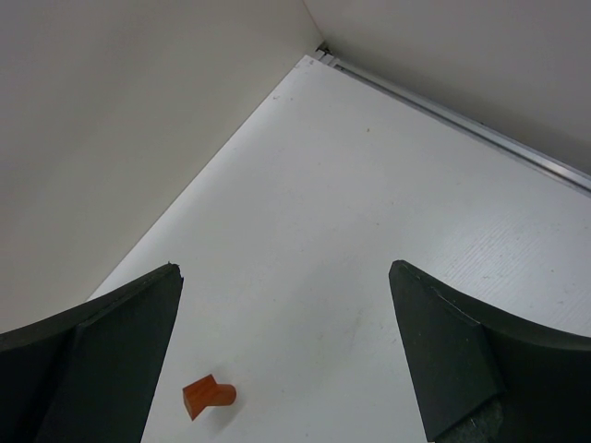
I'm wondering how far pixel <464, 53> is from pixel <413, 413>. Measure in cm.
44.1
Estimate the camera's range to pixel <413, 413>. Measure in cm.
41.8
distance camera pixel <329, 256>
Measure in cm.
54.6
What's the depth to pixel <464, 53> in cm?
45.3
Please tell me the depth of pixel <531, 349> as seen from the camera. Measure in cm.
6.1
how far away is pixel <452, 82> from the camera in this shot
Measure in cm.
51.8
Along the viewing direction, how far away is pixel <440, 164> in cm?
51.6
How far away does pixel <352, 255> sit from the point where this was shot in cm?
52.9
